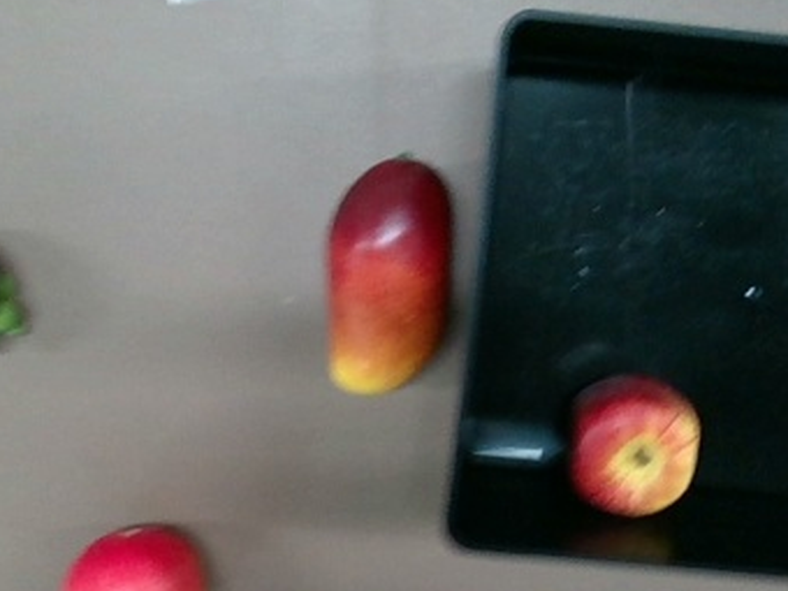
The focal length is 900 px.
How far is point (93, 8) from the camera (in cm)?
44.9
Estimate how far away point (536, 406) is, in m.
0.510
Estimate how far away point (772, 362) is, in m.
0.499
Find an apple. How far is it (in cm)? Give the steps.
Pixel: (633, 429)
Edges: (635, 376), (635, 515)
Apparent size = 515 - 376 = 139 px
Physical size ≈ 7.2 cm
Distance = focal length · physical size / apparent size = 900 · 7.2 / 139 = 46.6 cm
